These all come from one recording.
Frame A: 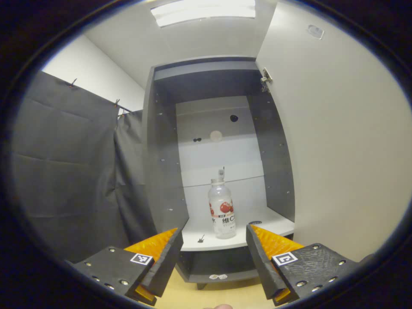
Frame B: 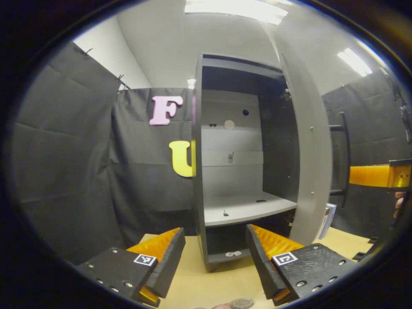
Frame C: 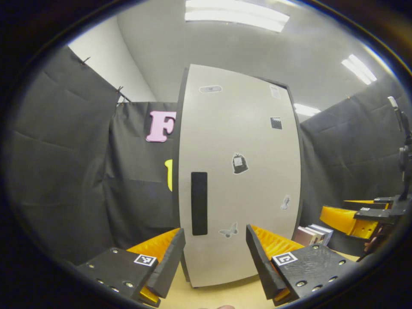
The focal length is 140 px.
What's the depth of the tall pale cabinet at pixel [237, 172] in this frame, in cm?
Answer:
34.0
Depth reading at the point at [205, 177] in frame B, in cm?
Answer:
64.7
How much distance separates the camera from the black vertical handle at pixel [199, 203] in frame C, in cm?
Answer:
31.0
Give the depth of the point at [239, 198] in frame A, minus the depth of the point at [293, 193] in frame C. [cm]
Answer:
24.2
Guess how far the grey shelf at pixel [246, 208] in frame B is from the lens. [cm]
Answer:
45.4
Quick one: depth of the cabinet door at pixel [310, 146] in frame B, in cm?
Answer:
36.8
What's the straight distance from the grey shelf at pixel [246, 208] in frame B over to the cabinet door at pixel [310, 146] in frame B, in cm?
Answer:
34.3
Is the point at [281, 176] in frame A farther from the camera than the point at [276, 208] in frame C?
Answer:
yes
